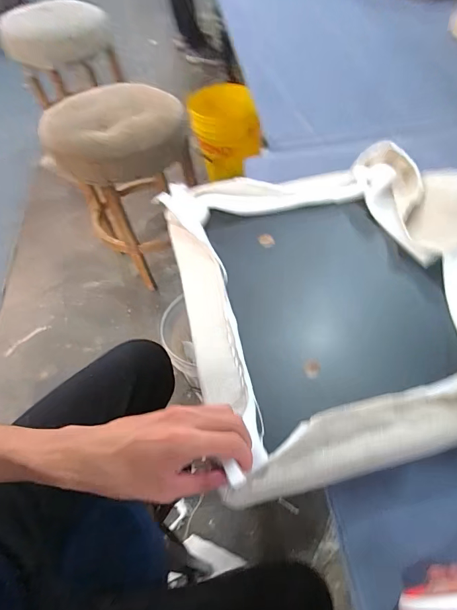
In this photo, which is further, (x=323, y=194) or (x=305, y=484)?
(x=323, y=194)

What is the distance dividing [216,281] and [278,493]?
0.913 feet

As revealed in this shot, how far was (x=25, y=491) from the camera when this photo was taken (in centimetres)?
51.1

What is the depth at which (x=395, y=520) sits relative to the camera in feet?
1.11

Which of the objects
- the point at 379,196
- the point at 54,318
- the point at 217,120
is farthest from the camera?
the point at 217,120

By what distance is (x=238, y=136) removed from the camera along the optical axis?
190.7cm

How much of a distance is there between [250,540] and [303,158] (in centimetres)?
98.7

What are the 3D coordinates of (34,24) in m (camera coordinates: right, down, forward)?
(-0.806, -1.185, 2.130)

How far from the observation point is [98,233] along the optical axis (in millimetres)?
1641

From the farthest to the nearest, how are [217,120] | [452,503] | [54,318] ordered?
[217,120] > [54,318] > [452,503]

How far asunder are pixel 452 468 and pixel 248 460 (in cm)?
23.1

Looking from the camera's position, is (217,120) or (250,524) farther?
(217,120)

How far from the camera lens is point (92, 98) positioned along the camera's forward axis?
60.30 inches

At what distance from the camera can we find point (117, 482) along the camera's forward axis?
0.29m

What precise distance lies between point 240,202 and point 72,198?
1.94 metres

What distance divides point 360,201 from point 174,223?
0.885 feet

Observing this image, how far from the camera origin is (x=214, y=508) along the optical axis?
1062 mm

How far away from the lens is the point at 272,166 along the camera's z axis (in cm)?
84.6

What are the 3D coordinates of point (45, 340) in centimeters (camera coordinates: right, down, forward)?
(-67.9, 16.3, 160.4)

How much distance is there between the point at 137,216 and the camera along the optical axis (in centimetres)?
207.2

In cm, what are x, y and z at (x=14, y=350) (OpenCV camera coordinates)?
(-78.4, 19.9, 159.0)

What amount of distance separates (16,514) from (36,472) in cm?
25.3

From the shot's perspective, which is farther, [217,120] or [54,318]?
[217,120]
